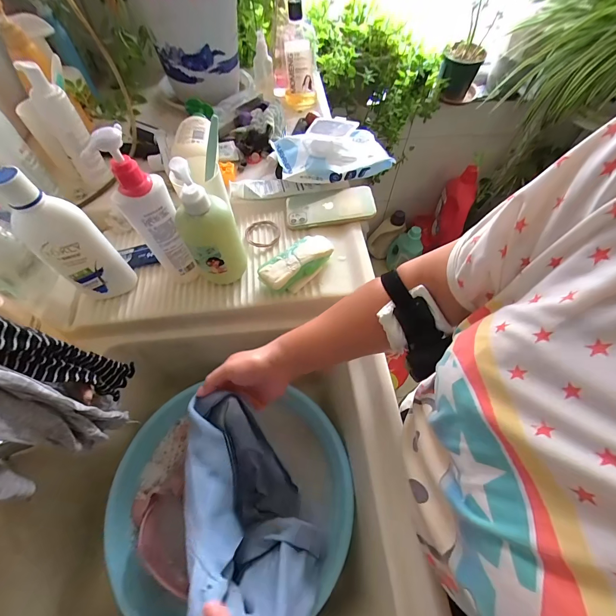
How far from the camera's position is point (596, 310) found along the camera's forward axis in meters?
0.176

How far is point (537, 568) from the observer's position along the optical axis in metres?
0.172

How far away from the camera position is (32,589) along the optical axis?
0.400 m

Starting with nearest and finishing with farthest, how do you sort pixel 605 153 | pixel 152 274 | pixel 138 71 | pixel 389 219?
pixel 605 153 → pixel 152 274 → pixel 138 71 → pixel 389 219

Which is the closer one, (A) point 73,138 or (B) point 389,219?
(A) point 73,138

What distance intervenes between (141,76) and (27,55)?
32.7cm

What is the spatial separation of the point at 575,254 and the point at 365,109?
111.9cm

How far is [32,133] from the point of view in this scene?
1.680 feet

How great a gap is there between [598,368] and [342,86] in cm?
103.9

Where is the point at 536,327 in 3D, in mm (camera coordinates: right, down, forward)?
(147, 12, 202)

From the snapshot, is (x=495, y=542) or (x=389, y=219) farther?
(x=389, y=219)

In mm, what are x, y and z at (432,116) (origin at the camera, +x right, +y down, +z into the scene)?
(473, -725, 1188)

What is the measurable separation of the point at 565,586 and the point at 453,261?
232mm

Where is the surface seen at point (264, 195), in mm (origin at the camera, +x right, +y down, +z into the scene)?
(-77, -199, 557)

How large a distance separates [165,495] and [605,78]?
54.28 inches

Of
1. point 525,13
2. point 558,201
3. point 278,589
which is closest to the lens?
point 558,201

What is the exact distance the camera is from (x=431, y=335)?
35.3 centimetres

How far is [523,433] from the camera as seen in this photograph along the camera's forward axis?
0.627ft

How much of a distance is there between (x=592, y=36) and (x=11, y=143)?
1.375 meters

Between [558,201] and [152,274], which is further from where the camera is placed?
[152,274]

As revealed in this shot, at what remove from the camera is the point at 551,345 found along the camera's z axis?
0.632 feet

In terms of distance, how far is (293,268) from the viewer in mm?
453

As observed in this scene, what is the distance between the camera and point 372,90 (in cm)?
102.5
